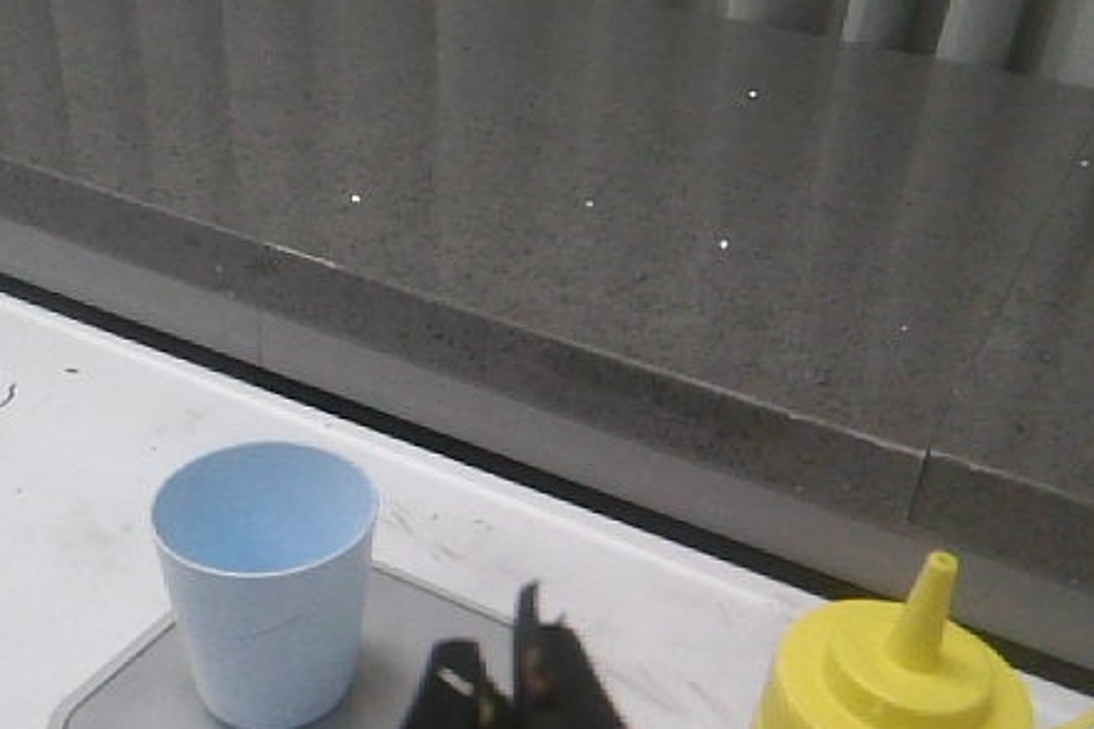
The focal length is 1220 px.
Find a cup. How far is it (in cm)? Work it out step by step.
Location: (259, 524)
Opposite edges: (236, 725), (273, 442)
Size in pixels = sqrt((273 - 236)^2 + (725 - 442)^2) = 285 px
Actual size: about 9.9 cm
Distance = focal length * actual size / size in pixels = 1220 * 9.9 / 285 = 42.4 cm
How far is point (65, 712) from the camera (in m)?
0.438
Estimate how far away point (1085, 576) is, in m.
0.499
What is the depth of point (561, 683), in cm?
10.0
